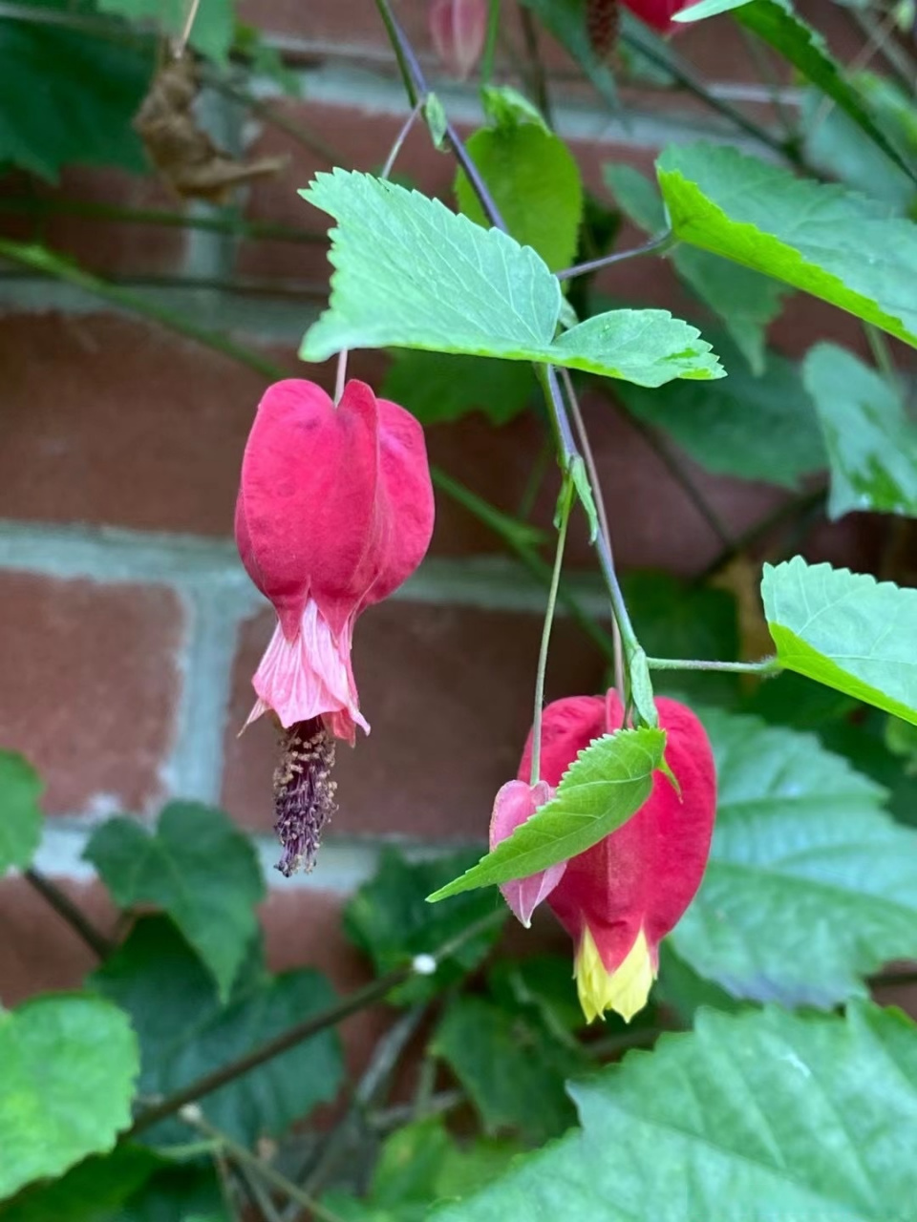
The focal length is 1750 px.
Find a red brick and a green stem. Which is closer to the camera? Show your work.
Red brick: at (417, 716), depth: about 41.1 cm
Green stem: at (549, 623), depth: about 22.3 cm
Comparison: 22.3 < 41.1
Closer: green stem
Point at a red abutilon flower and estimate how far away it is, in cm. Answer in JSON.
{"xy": [324, 568], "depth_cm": 22.5}
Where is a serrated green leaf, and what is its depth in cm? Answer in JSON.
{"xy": [468, 291], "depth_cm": 19.8}
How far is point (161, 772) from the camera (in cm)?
40.2
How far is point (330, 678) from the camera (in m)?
0.23
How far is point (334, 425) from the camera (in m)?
0.23
